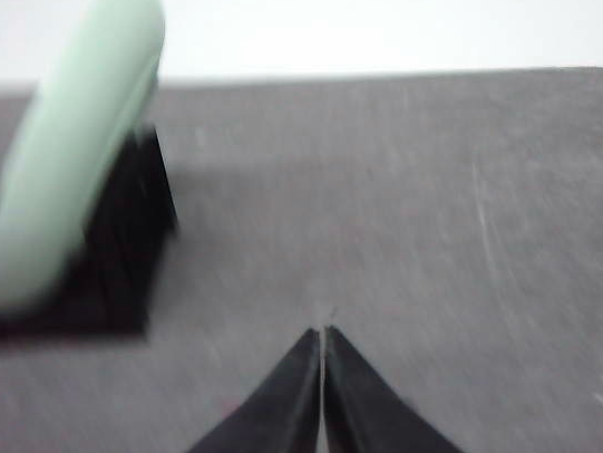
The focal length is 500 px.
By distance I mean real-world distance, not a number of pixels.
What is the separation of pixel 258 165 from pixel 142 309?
0.220 meters

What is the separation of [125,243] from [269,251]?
4.35 inches

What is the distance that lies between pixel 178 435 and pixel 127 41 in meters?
0.182

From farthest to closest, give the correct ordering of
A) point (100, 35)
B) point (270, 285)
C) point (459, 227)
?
point (459, 227) > point (270, 285) > point (100, 35)

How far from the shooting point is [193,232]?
0.392m

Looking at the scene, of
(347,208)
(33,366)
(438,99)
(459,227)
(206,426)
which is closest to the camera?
(206,426)

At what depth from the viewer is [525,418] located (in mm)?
237

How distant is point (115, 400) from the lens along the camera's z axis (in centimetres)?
26.2

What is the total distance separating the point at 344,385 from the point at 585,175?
1.388 feet

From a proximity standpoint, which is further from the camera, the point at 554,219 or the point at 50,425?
the point at 554,219

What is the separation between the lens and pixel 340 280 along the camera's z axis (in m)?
0.332

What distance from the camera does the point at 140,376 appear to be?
0.901 ft

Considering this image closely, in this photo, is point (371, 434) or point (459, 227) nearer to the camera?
point (371, 434)

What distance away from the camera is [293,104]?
0.625m

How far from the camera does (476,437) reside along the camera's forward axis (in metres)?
0.230

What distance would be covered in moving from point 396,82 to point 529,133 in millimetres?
221

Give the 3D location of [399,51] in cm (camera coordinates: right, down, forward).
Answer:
(12.9, -23.0, 66.0)

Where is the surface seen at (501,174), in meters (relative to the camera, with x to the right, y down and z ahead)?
(0.178, -0.046, 0.443)

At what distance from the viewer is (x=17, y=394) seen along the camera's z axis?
0.885 ft

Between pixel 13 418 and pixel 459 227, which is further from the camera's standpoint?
pixel 459 227

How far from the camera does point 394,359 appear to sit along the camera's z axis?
27.2cm

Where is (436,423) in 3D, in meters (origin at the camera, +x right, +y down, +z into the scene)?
(0.064, 0.093, 0.238)

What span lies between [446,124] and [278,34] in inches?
10.09
